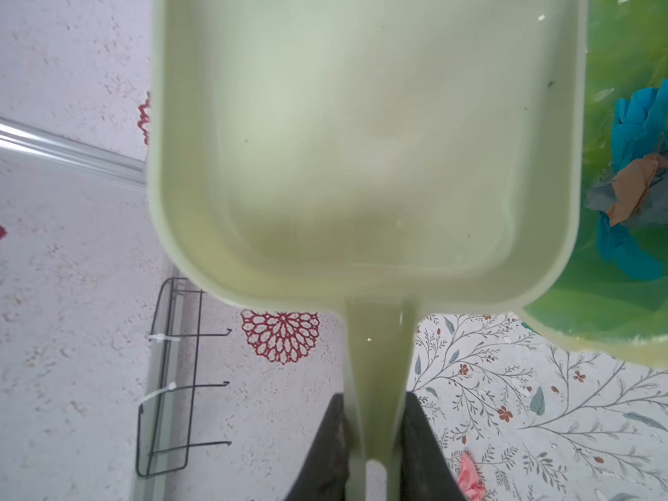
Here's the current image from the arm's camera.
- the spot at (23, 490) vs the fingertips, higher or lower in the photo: lower
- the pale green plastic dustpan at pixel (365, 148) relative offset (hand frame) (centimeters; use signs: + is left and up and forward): 0.2, 7.4, 3.7
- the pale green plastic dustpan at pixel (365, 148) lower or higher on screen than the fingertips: higher
